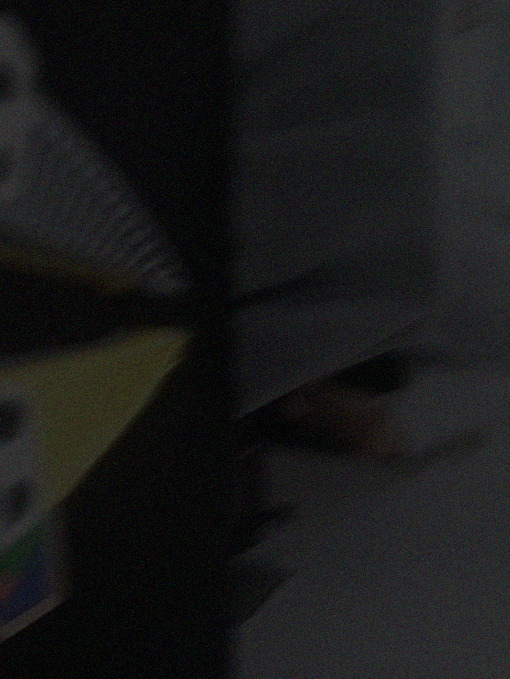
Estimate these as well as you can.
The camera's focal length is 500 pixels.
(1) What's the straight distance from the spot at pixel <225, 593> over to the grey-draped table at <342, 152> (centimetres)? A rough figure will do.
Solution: 48 cm
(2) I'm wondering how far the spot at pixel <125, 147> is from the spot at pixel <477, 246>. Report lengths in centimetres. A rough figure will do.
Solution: 65 cm
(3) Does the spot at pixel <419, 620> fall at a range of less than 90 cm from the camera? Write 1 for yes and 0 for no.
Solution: 0
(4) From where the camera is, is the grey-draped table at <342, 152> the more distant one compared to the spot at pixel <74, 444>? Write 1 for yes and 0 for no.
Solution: 1
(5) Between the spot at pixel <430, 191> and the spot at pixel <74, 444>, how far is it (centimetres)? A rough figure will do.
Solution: 44 cm
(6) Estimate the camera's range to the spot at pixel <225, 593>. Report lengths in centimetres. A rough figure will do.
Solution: 55 cm
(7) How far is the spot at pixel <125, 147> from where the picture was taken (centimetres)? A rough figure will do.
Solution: 44 cm
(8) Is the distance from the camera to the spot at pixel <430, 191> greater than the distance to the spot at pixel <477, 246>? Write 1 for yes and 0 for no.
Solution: 0
